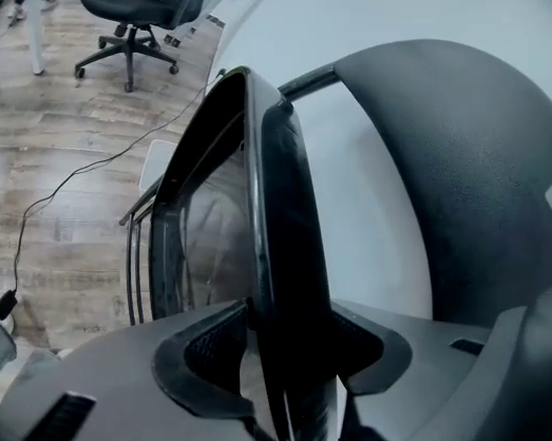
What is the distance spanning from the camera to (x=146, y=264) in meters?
0.560

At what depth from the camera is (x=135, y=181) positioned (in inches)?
22.52

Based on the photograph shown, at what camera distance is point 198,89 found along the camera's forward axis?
91.8cm

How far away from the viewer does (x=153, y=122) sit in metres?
0.673

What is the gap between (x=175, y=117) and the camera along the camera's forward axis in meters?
0.769

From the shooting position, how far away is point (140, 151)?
60.8 cm

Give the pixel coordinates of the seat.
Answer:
(283, 221)

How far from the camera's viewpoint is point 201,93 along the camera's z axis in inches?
36.29

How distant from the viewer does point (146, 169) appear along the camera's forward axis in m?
0.574
